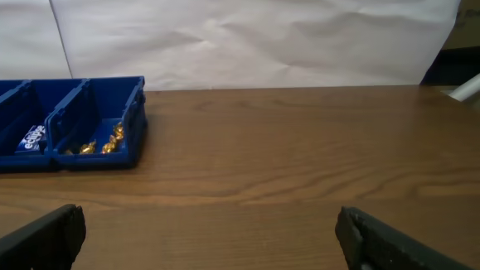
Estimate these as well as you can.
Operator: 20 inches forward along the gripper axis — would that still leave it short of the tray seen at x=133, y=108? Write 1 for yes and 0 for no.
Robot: 0
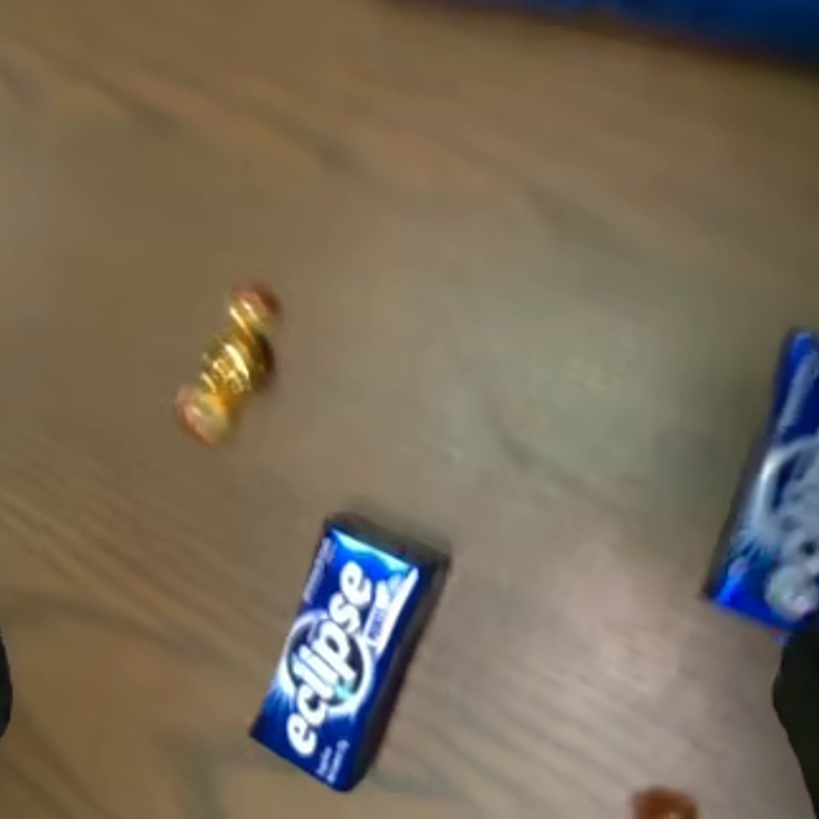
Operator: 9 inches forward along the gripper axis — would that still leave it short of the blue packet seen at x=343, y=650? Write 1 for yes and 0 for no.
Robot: 0
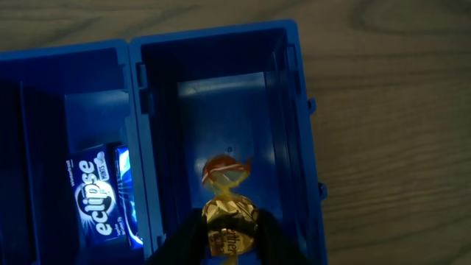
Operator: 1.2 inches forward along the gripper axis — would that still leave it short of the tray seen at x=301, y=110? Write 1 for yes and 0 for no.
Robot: 1
